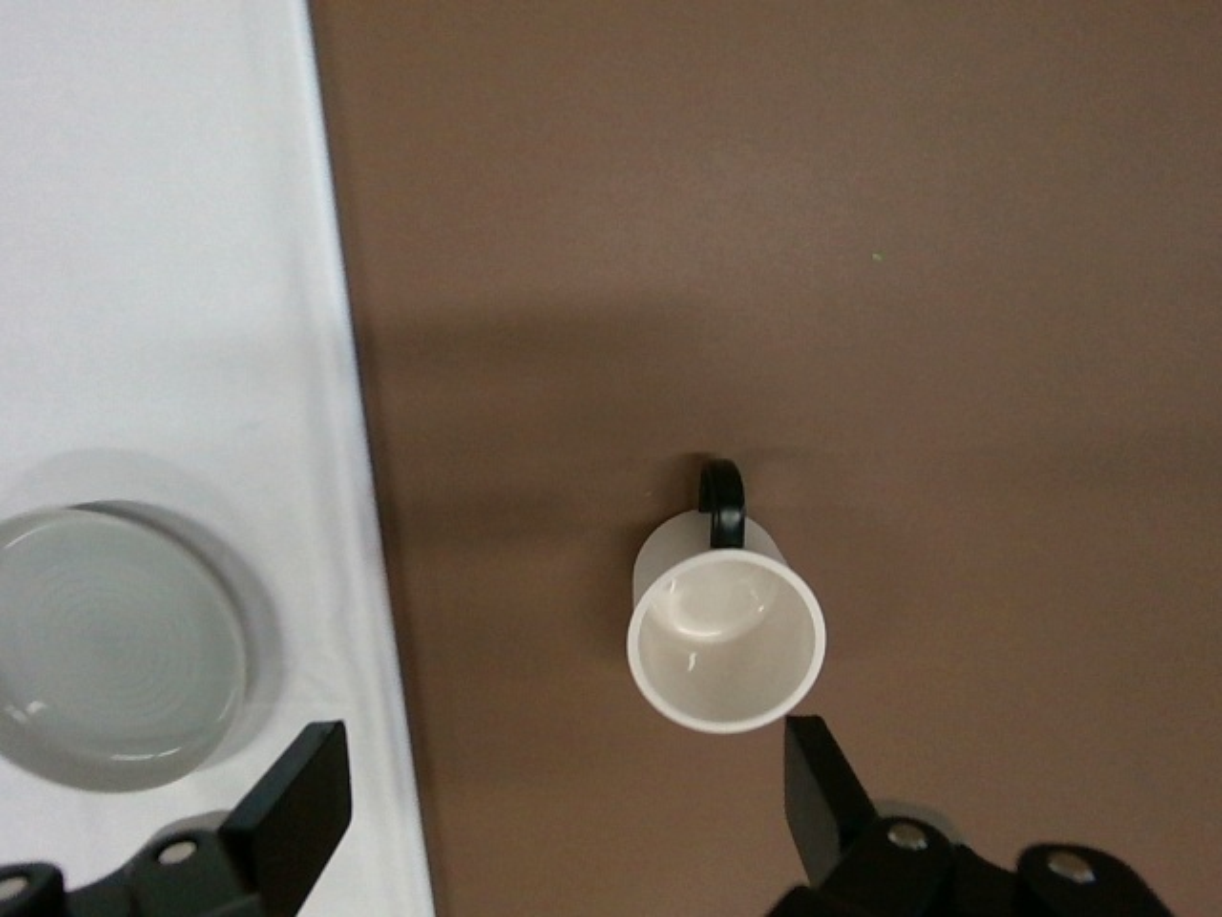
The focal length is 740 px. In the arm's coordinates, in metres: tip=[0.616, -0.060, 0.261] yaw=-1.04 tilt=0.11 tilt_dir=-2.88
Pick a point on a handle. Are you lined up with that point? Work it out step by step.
Handle: pixel (722, 497)
Spot straight below the gripper: (606, 462)
Offset right in the image ≈ 0.058 m
Offset up in the image ≈ -0.005 m
Image right, in the arm's axes = (cos(yaw), sin(yaw)) = (cos(-1.04), sin(-1.04)) = (0.506, -0.862)
Image up, in the arm's axes = (-sin(yaw), cos(yaw)) = (0.862, 0.506)
Move = offset right * image right + offset up * image up = 0.058 * (0.506, -0.862) + (-0.005) * (0.862, 0.506) = (0.025, -0.053) m
New position = tip + move = (0.616, -0.060) + (0.025, -0.053) = (0.641, -0.113) m
Length of the move = sqrt(0.025^2 + (-0.053)^2) = 0.059 m
Lined up (within 0.02 m)? 0.059 >= 0.02, so no
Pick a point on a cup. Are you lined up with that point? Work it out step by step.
Cup: pixel (728, 631)
Spot straight below the gripper: (606, 462)
Offset right in the image ≈ 0.072 m
Offset up in the image ≈ -0.105 m
Image right, in the arm's axes = (cos(yaw), sin(yaw)) = (cos(-1.04), sin(-1.04)) = (0.506, -0.862)
Image up, in the arm's axes = (-sin(yaw), cos(yaw)) = (0.862, 0.506)
Move = offset right * image right + offset up * image up = 0.072 * (0.506, -0.862) + (-0.105) * (0.862, 0.506) = (-0.054, -0.115) m
New position = tip + move = (0.616, -0.060) + (-0.054, -0.115) = (0.562, -0.175) m
Length of the move = sqrt((-0.054)^2 + (-0.115)^2) = 0.127 m
Lined up (within 0.02 m)? 0.127 >= 0.02, so no
